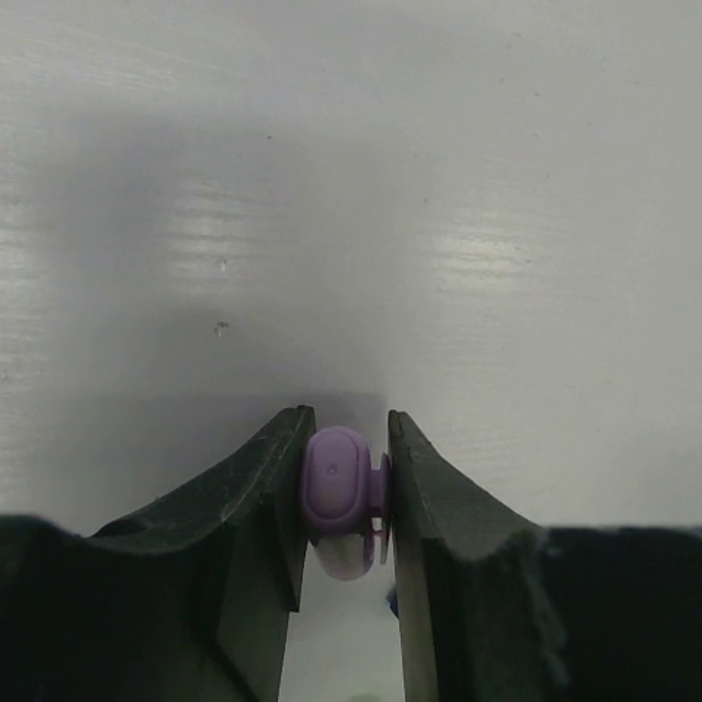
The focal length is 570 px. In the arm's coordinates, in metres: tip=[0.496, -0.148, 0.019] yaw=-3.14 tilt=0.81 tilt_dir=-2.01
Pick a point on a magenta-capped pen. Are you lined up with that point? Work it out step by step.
Magenta-capped pen: at (342, 493)
Spot straight below the gripper: (340, 411)
Gap right in the image ≈ -0.015 m
Gap up in the image ≈ -0.005 m
Image right, in the arm's axes = (cos(yaw), sin(yaw)) = (cos(-3.14), sin(-3.14)) = (-1.000, -0.002)
Image up, in the arm's axes = (-sin(yaw), cos(yaw)) = (0.002, -1.000)
Move = gap right · image right + gap up · image up = -0.015 · (-1.000, -0.002) + (-0.005) · (0.002, -1.000) = (0.015, 0.005) m
Goal = tip + move = (0.496, -0.148) + (0.015, 0.005) = (0.511, -0.143) m
Length of the move = √(0.015² + 0.005²) = 0.016 m
Lined up (within 0.02 m)? 0.016 < 0.02, so yes
